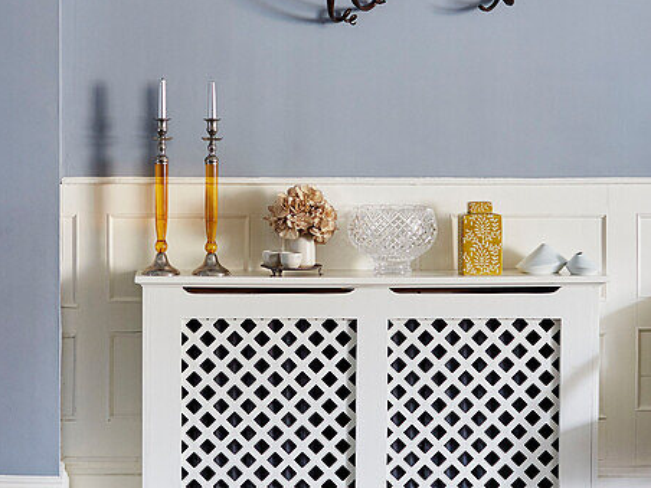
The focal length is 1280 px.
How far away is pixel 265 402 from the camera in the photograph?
3.58m

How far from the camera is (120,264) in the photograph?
375 centimetres

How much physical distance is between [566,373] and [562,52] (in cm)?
94

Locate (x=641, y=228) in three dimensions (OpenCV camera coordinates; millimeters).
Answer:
(927, -51, 3903)

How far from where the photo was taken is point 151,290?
3535 mm

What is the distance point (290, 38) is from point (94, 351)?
1088 mm

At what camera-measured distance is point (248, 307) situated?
357 centimetres

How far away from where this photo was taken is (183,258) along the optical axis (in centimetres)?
376

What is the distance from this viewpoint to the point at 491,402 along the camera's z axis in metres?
3.68

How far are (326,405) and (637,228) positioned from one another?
3.51ft

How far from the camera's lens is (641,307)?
3923mm

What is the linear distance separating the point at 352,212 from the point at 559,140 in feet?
2.23

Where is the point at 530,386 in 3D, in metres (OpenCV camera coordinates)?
(0.57, 0.40, 3.71)

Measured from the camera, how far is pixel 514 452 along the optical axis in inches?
145

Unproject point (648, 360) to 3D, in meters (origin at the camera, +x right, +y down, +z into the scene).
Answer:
(0.95, 0.34, 3.93)

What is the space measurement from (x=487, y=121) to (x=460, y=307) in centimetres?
59

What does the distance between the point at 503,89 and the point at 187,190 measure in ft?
3.21

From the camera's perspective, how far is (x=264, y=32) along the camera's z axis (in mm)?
3745
